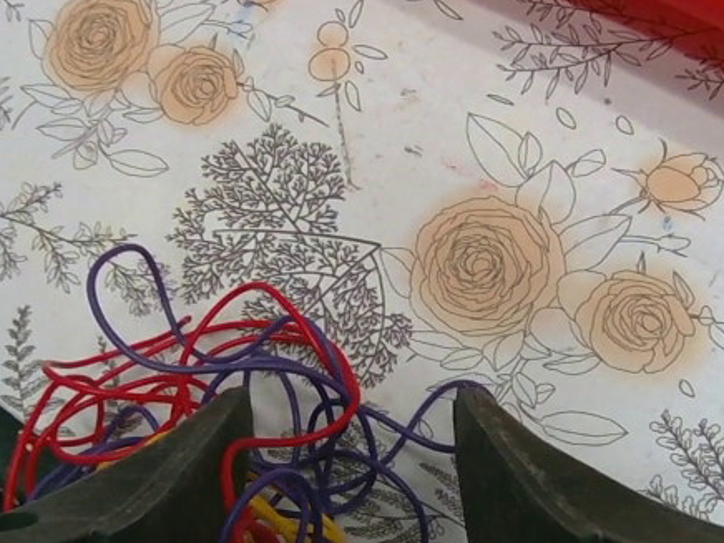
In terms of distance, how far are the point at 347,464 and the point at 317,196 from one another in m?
0.076

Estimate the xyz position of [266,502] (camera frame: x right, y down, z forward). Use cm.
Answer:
(-2.4, 5.9, 16.2)

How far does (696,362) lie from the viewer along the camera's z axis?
0.160 m

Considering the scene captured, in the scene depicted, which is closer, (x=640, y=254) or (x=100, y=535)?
(x=100, y=535)

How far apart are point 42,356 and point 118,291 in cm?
3.0

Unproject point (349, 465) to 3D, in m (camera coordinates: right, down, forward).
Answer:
(-0.003, 0.051, 0.169)

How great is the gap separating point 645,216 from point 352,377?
0.088 meters

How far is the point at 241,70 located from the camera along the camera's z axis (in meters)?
0.206

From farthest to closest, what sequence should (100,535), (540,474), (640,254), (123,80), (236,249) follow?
(123,80), (236,249), (640,254), (540,474), (100,535)

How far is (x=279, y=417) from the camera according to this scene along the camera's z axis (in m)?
0.175

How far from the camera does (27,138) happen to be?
21.4 centimetres

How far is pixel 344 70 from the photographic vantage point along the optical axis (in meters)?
0.199

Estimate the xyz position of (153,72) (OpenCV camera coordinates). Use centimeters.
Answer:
(-6.6, -6.3, 21.2)

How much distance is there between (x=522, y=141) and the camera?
18.4 cm

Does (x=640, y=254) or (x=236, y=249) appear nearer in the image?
(x=640, y=254)

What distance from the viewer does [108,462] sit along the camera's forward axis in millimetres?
177

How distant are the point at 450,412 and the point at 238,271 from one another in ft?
0.237

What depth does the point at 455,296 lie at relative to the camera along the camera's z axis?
176 mm

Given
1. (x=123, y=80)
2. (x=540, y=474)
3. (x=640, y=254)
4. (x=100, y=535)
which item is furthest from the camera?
(x=123, y=80)

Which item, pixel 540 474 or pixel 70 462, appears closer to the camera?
pixel 540 474

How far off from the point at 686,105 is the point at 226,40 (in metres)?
0.136

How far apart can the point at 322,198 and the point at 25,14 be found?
129mm

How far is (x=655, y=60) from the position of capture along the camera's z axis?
18.3cm
